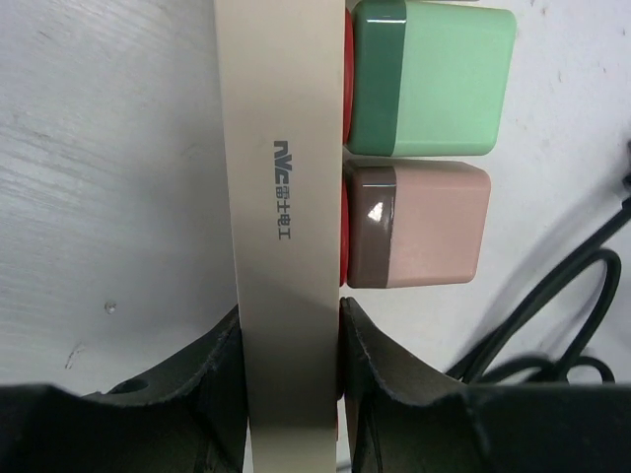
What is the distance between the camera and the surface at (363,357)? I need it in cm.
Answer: 9.0
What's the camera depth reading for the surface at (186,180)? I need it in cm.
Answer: 13.2
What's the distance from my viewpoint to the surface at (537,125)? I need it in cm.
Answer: 17.9
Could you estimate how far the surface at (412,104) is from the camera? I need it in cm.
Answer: 10.6
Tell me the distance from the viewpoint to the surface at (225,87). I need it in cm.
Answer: 8.7
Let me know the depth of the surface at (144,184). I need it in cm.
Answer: 12.7
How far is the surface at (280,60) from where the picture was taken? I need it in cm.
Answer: 8.7
